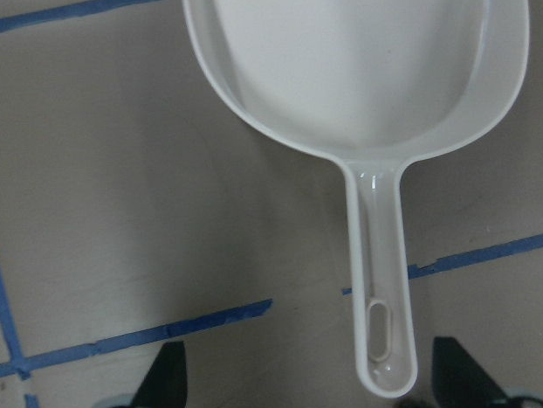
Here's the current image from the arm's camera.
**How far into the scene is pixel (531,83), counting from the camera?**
0.309 m.

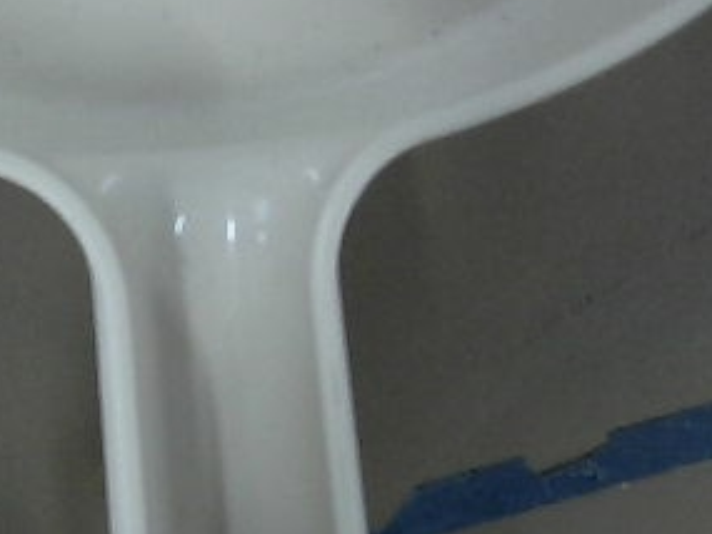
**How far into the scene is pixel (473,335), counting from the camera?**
0.215 m.

